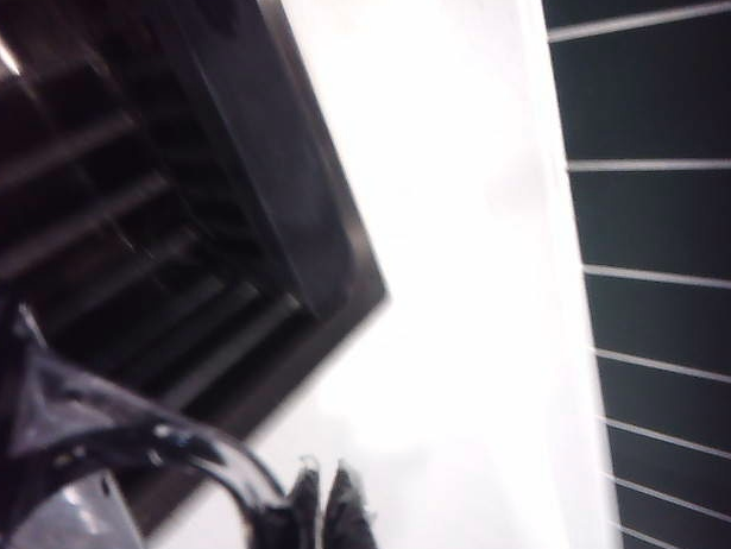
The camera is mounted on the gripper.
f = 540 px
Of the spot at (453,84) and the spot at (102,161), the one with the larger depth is the spot at (453,84).
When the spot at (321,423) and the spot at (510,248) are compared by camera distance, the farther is the spot at (510,248).
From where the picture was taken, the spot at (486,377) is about 40.7 centimeters away.
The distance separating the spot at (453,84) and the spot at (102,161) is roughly 19.8 centimeters.
